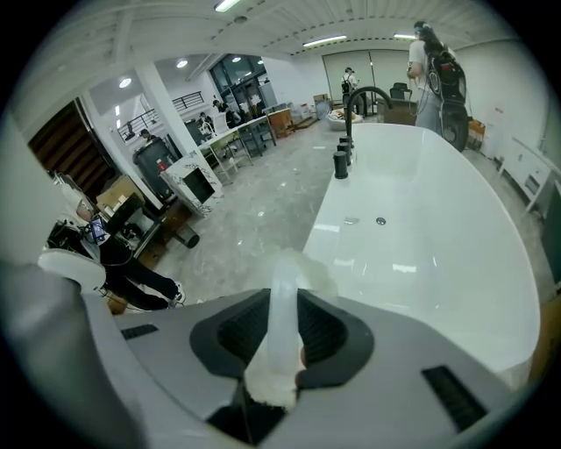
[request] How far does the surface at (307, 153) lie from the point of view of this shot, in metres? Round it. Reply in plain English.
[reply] Relative to the camera, the surface at (307, 153) sits at a depth of 2.1 m.
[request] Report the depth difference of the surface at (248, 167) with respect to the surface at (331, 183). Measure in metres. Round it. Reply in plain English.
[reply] The additional distance from the camera to the surface at (248, 167), beyond the surface at (331, 183), is 2.1 m.
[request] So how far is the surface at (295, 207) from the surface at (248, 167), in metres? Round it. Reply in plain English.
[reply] The distance separating the surface at (295, 207) and the surface at (248, 167) is roughly 1.8 m.
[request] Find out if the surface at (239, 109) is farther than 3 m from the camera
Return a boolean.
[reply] True
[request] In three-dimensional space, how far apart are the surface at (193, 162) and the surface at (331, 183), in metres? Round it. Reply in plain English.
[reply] From the surface at (193, 162) to the surface at (331, 183) it is 1.8 m.
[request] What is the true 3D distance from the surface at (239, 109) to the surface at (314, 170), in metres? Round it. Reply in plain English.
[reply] The segment joining the surface at (239, 109) and the surface at (314, 170) has a length of 7.0 m.
